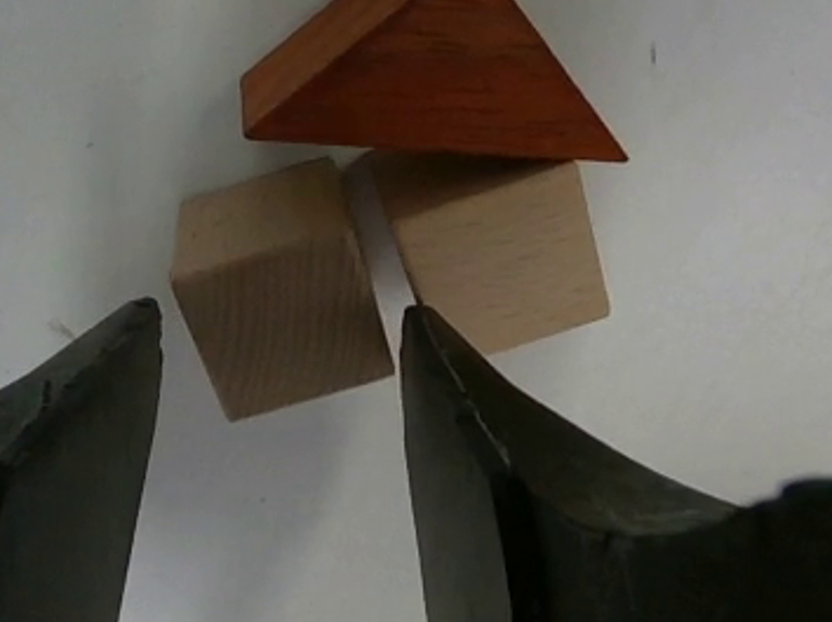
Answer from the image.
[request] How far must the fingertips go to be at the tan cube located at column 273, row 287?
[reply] 0.8 centimetres
